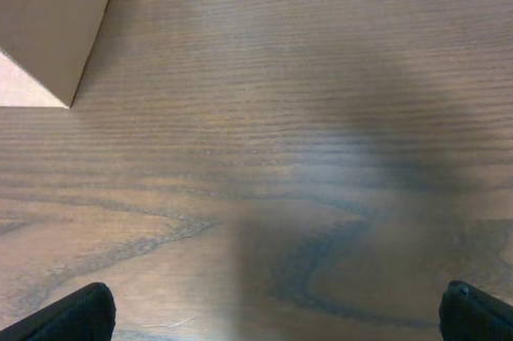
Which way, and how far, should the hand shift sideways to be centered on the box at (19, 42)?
Roughly 14.1 cm left.

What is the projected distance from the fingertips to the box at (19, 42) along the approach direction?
Looks like 12.8 cm.

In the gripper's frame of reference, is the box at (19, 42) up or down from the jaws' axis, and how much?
You'd move 6.7 cm up.

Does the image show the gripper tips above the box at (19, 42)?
No.

